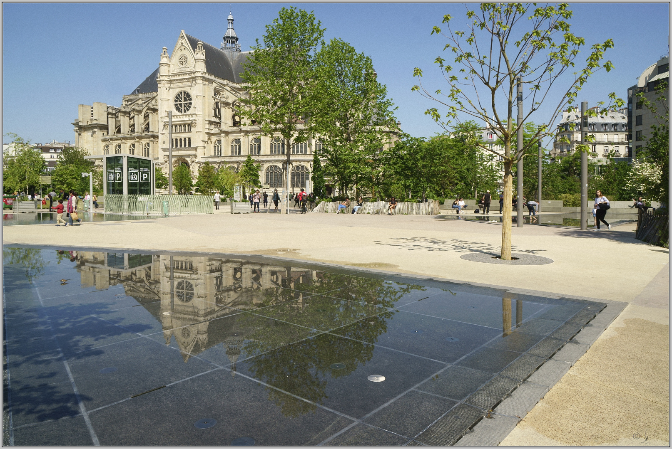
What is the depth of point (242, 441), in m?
2.95
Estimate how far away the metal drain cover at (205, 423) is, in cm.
315.0
